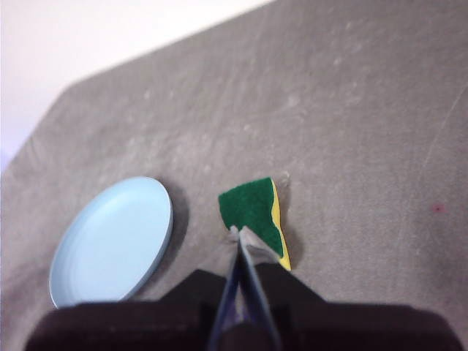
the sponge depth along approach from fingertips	202 mm
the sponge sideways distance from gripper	Right 13 mm
